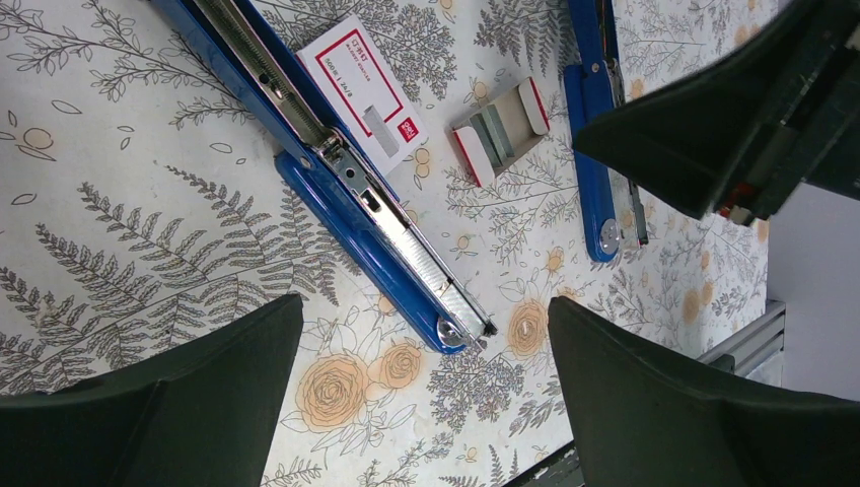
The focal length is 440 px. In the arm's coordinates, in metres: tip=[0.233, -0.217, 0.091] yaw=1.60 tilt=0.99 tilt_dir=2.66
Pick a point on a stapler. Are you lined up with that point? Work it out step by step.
Stapler: at (327, 169)
Spot straight below the gripper: (326, 277)
Gap right in the picture ≈ -0.013 m
Gap up in the picture ≈ 0.049 m
Picture right, in the arm's axes = (cos(yaw), sin(yaw)) = (cos(1.60), sin(1.60)) = (-0.029, 1.000)
Picture up, in the arm's axes = (-sin(yaw), cos(yaw)) = (-1.000, -0.029)
Move = gap right × picture right + gap up × picture up = -0.013 × (-0.029, 1.000) + 0.049 × (-1.000, -0.029) = (-0.049, -0.014) m
Goal = tip + move = (0.233, -0.217) + (-0.049, -0.014) = (0.184, -0.231) m
Length of the move = √((-0.049)² + (-0.014)²) = 0.051 m
Lined up (within 0.02 m)? 0.051 ≥ 0.02, so no
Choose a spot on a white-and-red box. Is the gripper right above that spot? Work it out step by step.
White-and-red box: at (348, 68)
Spot straight below the gripper: (326, 277)
Gap right in the picture ≈ 0.005 m
Gap up in the picture ≈ 0.099 m
Picture right, in the arm's axes = (cos(yaw), sin(yaw)) = (cos(1.60), sin(1.60)) = (-0.029, 1.000)
Picture up, in the arm's axes = (-sin(yaw), cos(yaw)) = (-1.000, -0.029)
Move = gap right × picture right + gap up × picture up = 0.005 × (-0.029, 1.000) + 0.099 × (-1.000, -0.029) = (-0.099, 0.002) m
Goal = tip + move = (0.233, -0.217) + (-0.099, 0.002) = (0.134, -0.215) m
Length of the move = √((-0.099)² + 0.002²) = 0.099 m
Lined up (within 0.02 m)? 0.099 ≥ 0.02, so no
